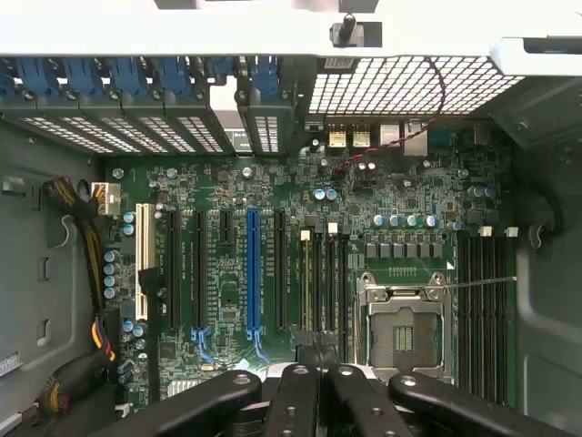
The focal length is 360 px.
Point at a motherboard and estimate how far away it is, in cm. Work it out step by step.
Pixel: (275, 254)
Edges: (106, 274), (510, 266)
Apparent size = √((510 − 106)² + (274 − 266)²) = 404 px
Real size ≈ 31.5 cm
Depth = focal length × real size ÷ apparent size = 360 × 31.5 ÷ 404 = 28.1 cm
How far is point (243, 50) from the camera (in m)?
0.131
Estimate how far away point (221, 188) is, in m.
0.281
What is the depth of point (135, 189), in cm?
28.0
